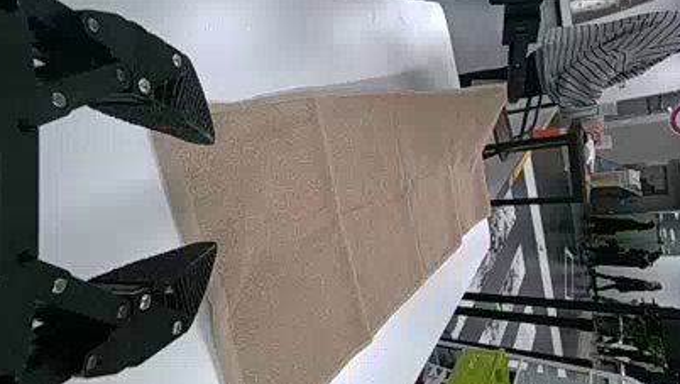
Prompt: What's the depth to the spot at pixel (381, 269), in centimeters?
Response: It's 53.0 cm away.

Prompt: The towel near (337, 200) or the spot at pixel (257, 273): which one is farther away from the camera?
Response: The towel near (337, 200) sits farther back.

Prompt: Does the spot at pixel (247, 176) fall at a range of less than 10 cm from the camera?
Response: no

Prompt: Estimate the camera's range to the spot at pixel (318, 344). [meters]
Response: 0.420 m from the camera.

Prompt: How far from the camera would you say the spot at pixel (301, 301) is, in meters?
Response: The depth is 0.404 m.

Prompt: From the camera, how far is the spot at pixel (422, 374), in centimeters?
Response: Roughly 186.9 cm.

